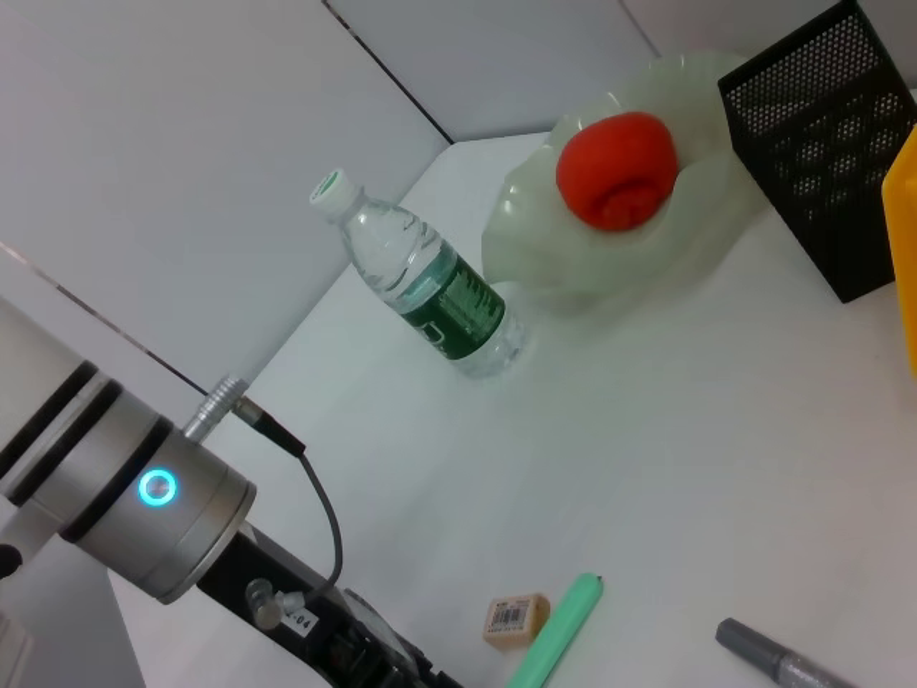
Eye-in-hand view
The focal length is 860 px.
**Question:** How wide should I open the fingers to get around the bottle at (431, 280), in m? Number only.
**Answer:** 0.059

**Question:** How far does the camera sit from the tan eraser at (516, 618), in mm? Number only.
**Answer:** 437

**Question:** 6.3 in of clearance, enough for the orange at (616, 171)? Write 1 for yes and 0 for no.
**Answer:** 1

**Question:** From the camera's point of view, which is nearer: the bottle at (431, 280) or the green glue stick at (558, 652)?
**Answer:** green glue stick

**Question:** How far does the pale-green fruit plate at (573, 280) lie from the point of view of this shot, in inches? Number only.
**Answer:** 22.7

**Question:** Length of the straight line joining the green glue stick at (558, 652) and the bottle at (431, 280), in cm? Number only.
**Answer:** 26.1

